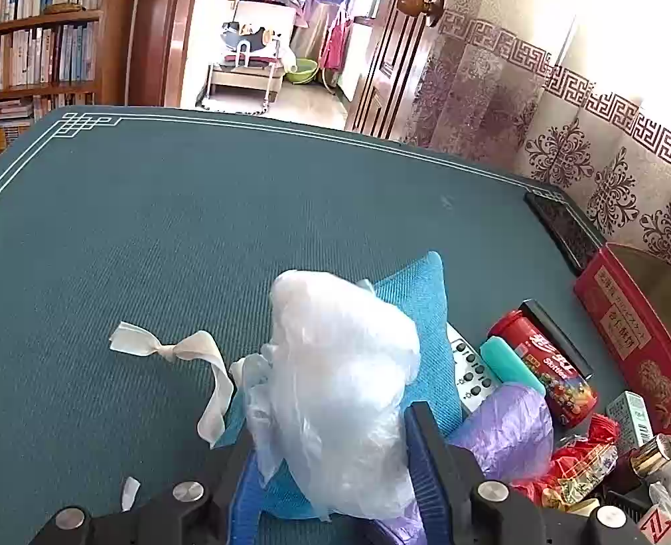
The 3D distance between the spot at pixel (30, 174) and the spot at pixel (86, 378) comes to 9.7 in.
A straight line from the spot at pixel (520, 22) to the spot at pixel (489, 62) would be 3.6 in long.
Of the spot at pixel (30, 174) and the spot at pixel (192, 81), nearest the camera position is the spot at pixel (30, 174).
The range offset of the spot at pixel (520, 22) beyond the spot at pixel (86, 378) is 12.7 in.
